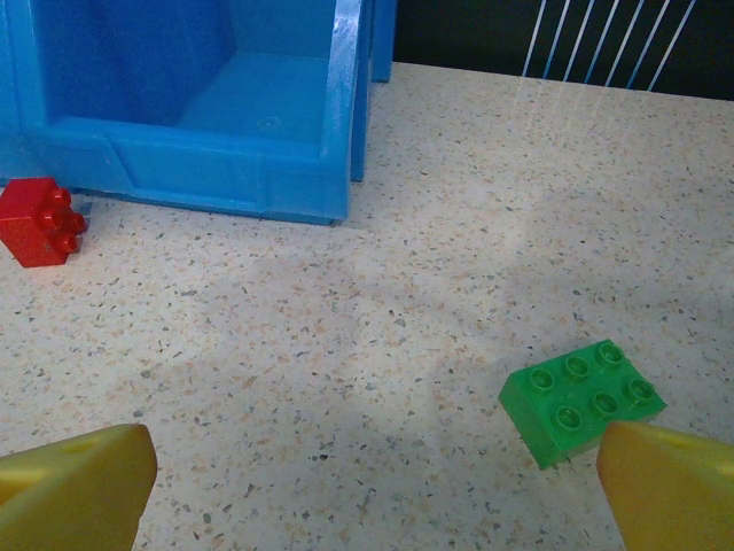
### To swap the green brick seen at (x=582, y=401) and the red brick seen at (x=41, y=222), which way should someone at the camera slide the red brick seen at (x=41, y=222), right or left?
right

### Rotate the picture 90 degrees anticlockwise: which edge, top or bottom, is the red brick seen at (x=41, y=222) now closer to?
bottom

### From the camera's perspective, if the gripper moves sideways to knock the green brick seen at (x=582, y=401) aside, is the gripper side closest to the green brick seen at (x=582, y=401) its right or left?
right

